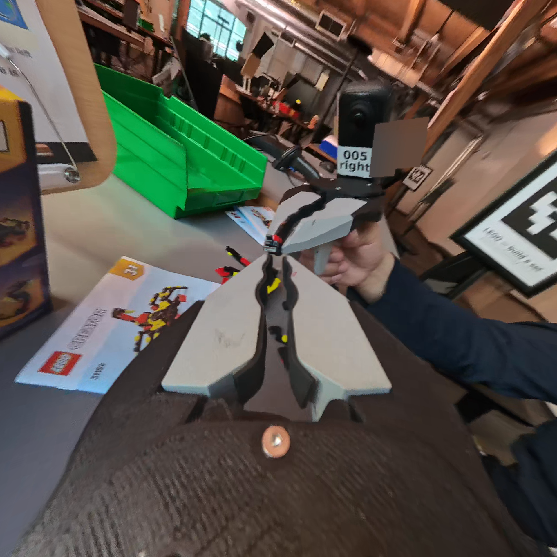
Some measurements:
### In terms of distance from the camera, does the grey table seen at x=150, y=229 exceed pixel x=117, y=387? Return JSON.
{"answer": true}

### Can you see whether pixel x=3, y=406 or the instruction booklet seen at x=120, y=316 is farther from the camera? Return JSON.
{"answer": "instruction booklet seen at x=120, y=316"}

### In the actual world, the framed sign seen at x=518, y=229 is how far from the grey table seen at x=150, y=229 in meters? Return JSON.
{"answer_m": 0.784}

### Looking at this photo, would you say pixel x=492, y=1 is nearer to the camera than the framed sign seen at x=518, y=229? Return JSON.
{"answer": false}

### I'd like the distance from the camera to pixel x=448, y=212. (Unit: meters) Return JSON.
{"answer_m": 4.770}

### Which of pixel x=253, y=179 and pixel x=180, y=298 is at the greater distance from the camera? Return JSON.
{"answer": "pixel x=253, y=179"}

### For the log: distance between the instruction booklet seen at x=120, y=316 and pixel x=3, y=406 in meters? Return JSON.
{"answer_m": 0.078}

### What's the depth to pixel x=528, y=441 in meters? Return JSON.
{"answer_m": 0.315}

